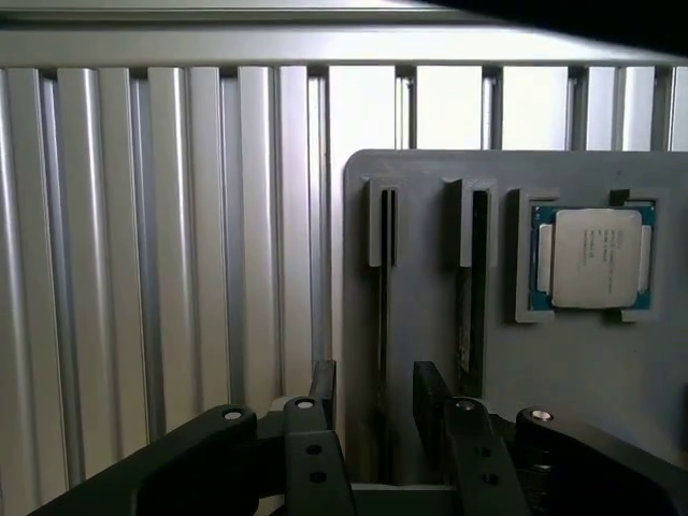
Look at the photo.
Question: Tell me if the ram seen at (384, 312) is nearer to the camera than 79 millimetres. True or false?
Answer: false

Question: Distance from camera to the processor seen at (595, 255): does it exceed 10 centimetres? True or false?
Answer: true

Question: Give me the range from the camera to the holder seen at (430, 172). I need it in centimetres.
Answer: ~18.9 centimetres

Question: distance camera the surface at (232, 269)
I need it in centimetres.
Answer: ~19.9 centimetres

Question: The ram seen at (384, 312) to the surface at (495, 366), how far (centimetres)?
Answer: ~6.2 centimetres

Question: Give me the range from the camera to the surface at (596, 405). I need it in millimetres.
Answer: ~199 millimetres

